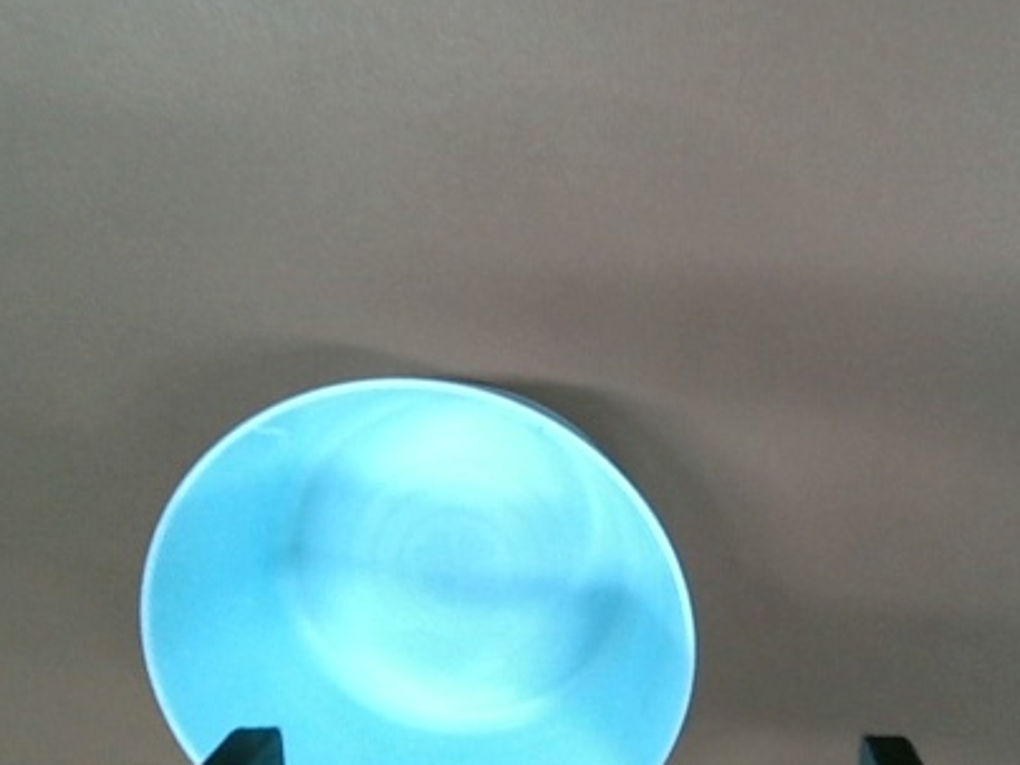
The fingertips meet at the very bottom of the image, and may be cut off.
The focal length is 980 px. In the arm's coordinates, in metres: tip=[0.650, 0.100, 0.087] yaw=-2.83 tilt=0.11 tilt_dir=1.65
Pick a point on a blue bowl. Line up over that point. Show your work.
Blue bowl: pixel (415, 627)
Where the gripper would land: (606, 570)
Offset right in the image ≈ -0.050 m
Offset up in the image ≈ -0.018 m
Image right, in the arm's axes = (cos(yaw), sin(yaw)) = (cos(-2.83), sin(-2.83)) = (-0.952, -0.307)
Image up, in the arm's axes = (-sin(yaw), cos(yaw)) = (0.307, -0.952)
Move = offset right × image right + offset up × image up = -0.050 × (-0.952, -0.307) + (-0.018) × (0.307, -0.952) = (0.042, 0.032) m
Target = tip + move = (0.650, 0.100) + (0.042, 0.032) = (0.692, 0.132) m
Length of the move = √(0.042² + 0.032²) = 0.053 m
Lined up to begin with (within 0.02 m)? 0.053 ≥ 0.02, so no
